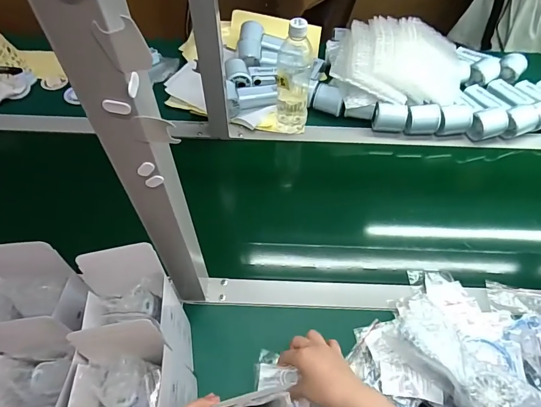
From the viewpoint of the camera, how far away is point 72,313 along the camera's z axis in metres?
0.375

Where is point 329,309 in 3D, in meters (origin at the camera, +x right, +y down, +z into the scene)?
(0.092, 0.164, 0.572)

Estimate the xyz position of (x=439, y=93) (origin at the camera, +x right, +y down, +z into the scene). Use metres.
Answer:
(0.343, -0.223, 0.754)

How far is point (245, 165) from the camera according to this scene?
0.963 m

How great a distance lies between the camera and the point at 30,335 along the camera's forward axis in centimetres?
33.6

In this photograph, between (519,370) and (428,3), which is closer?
(519,370)

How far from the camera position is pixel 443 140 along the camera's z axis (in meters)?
0.770

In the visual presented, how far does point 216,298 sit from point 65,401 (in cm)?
26.8

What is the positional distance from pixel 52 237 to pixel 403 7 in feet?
4.580

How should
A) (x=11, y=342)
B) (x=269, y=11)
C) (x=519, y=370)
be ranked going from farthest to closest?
(x=269, y=11), (x=519, y=370), (x=11, y=342)

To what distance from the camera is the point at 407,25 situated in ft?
2.645

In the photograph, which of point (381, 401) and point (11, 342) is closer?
point (11, 342)

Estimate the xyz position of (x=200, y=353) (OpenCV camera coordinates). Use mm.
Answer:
(-101, 216, 529)

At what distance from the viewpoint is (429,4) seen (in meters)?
0.986

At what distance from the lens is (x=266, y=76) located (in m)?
0.799

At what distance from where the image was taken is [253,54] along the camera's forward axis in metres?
0.812

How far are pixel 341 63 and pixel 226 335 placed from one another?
55.8 cm

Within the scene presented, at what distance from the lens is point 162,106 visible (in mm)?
777

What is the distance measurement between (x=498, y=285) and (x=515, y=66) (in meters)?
0.537

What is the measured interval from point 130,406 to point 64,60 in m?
0.305

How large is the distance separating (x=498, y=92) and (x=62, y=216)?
142.4 cm

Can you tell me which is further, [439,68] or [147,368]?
[439,68]

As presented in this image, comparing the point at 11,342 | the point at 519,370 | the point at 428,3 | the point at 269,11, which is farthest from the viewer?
the point at 269,11
